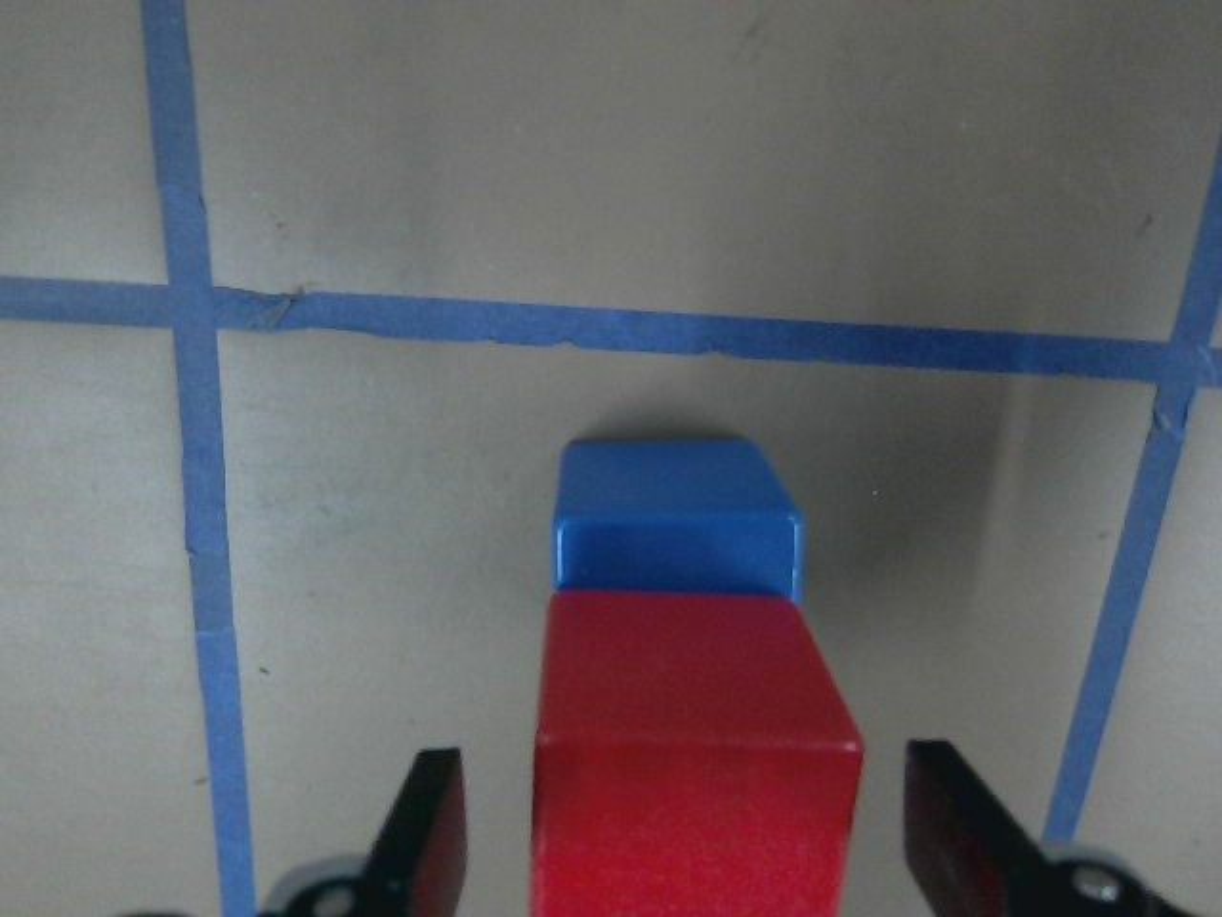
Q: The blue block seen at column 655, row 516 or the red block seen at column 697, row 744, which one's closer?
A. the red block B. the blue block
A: A
